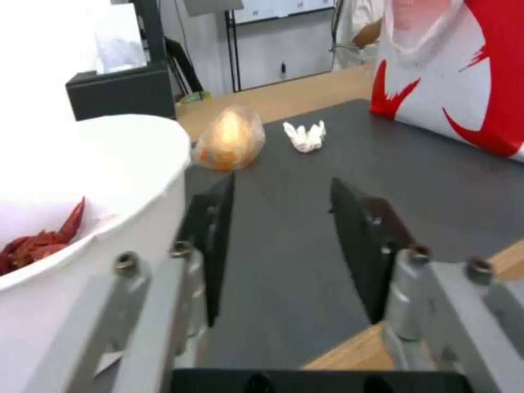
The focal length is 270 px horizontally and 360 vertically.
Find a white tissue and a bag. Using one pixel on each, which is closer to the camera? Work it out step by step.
White tissue: pixel (306, 142), depth ≈ 40.8 cm
Bag: pixel (450, 74), depth ≈ 35.1 cm
Compare the depths: 35.1 < 40.8
Closer: bag
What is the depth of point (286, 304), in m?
0.222
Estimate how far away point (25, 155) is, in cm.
27.7
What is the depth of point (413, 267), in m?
0.078
